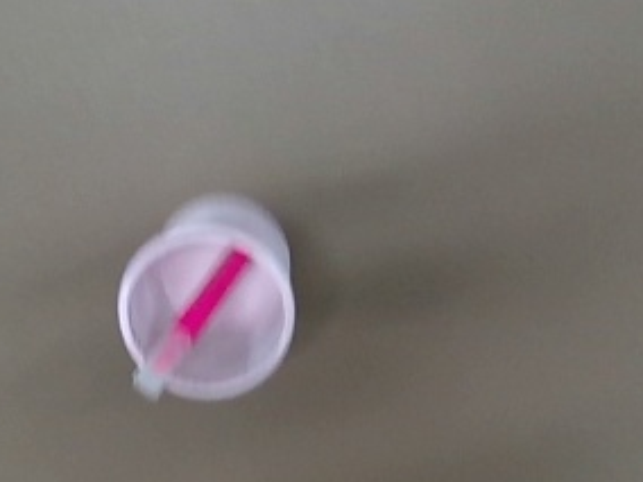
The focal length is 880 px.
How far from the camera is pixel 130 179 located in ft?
1.724

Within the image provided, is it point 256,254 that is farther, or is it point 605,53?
point 605,53

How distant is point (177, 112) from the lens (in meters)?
0.516

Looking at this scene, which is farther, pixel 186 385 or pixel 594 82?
pixel 594 82

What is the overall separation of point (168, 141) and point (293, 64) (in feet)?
0.285

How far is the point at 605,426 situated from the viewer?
22.63 inches

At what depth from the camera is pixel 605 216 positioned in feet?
1.776

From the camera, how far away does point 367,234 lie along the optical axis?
53.9 cm

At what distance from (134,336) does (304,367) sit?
139mm

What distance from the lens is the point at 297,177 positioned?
0.529 m

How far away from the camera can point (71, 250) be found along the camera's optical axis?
0.535m

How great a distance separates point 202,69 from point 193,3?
3.8cm

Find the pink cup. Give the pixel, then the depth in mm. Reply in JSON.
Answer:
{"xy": [268, 347], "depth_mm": 475}

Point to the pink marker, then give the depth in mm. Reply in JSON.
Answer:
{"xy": [207, 304], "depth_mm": 520}

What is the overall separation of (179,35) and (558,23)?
0.723 feet

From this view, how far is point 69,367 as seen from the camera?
0.553 metres

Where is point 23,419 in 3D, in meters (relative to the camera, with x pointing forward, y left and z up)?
(0.561, 0.192, -0.115)

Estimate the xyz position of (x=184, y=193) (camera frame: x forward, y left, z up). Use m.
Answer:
(0.529, 0.083, 0.029)
